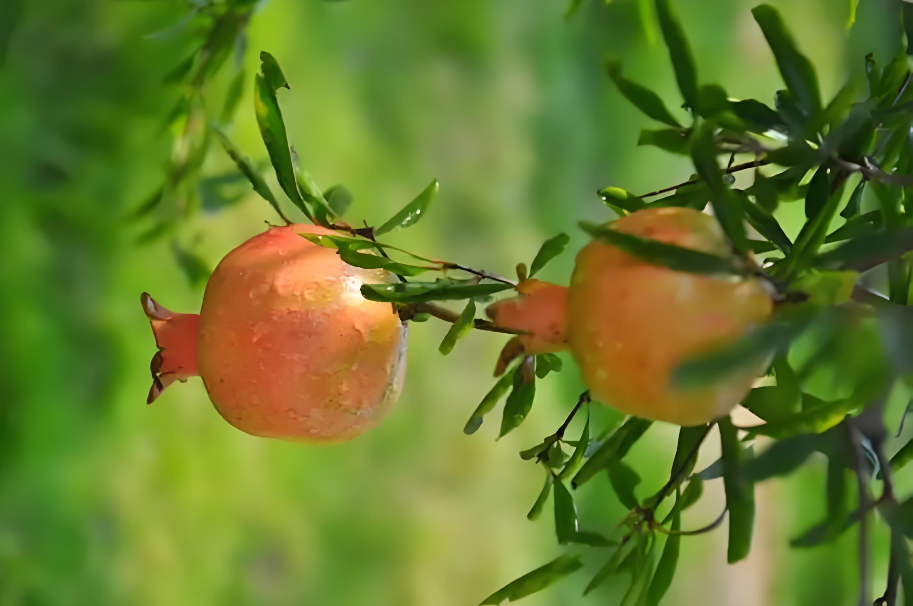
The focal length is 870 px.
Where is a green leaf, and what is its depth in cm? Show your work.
Location: (661, 252)
Opposite edges: (581, 226), (741, 272)
Apparent size = sqrt((741 - 581)^2 + (272 - 226)^2) = 166 px
Real size: about 5.3 cm
Depth = focal length * real size / apparent size = 870 * 5.3 / 166 = 27.8 cm
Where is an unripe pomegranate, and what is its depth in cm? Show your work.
Location: (643, 320)
Opposite edges: (492, 318), (763, 320)
Apparent size = sqrt((763 - 492)^2 + (320 - 318)^2) = 271 px
Real size: about 9.4 cm
Depth = focal length * real size / apparent size = 870 * 9.4 / 271 = 30.2 cm
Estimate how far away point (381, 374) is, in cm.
37.7
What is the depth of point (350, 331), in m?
0.36
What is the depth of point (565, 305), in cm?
33.0
